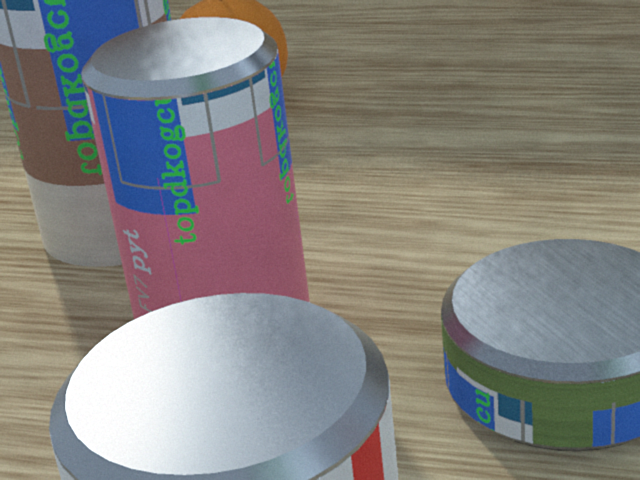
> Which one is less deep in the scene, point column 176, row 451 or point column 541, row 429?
Point column 176, row 451.
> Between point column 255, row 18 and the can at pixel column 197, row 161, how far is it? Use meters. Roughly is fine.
0.27 meters.
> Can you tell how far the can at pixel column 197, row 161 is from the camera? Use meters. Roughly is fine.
0.38 meters.
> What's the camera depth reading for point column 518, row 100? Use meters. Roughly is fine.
0.63 meters.
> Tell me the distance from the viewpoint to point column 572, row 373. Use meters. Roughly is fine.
0.36 meters.
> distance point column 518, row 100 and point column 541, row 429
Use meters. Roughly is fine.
0.29 meters.
